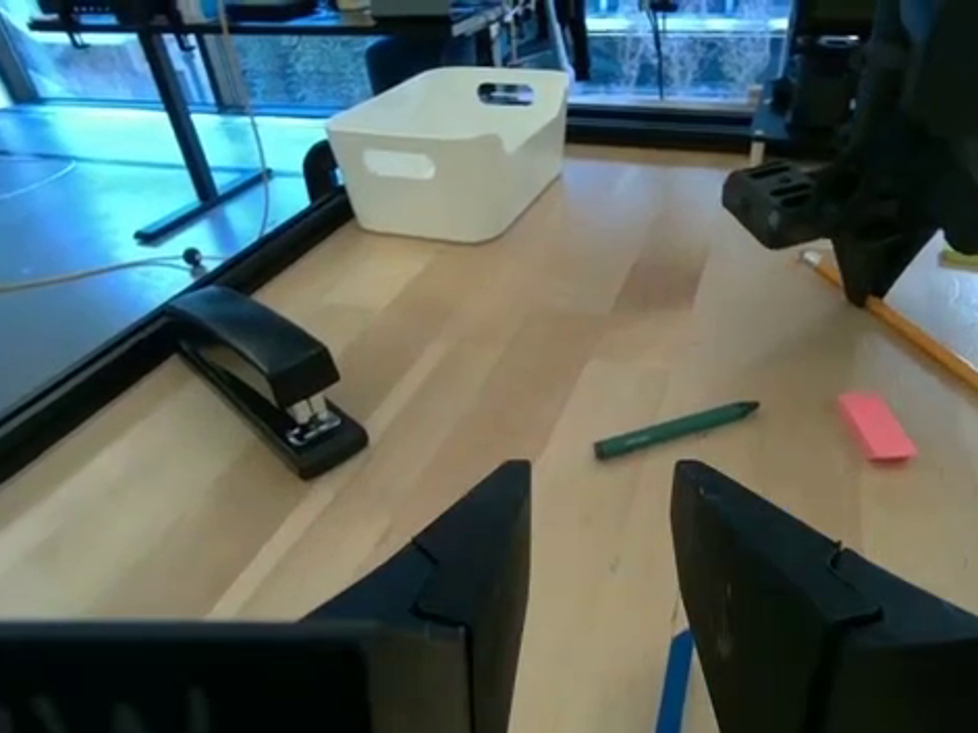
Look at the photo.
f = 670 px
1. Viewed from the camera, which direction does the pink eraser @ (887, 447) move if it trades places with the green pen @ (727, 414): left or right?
left
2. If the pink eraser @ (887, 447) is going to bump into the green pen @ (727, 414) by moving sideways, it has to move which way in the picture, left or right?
left
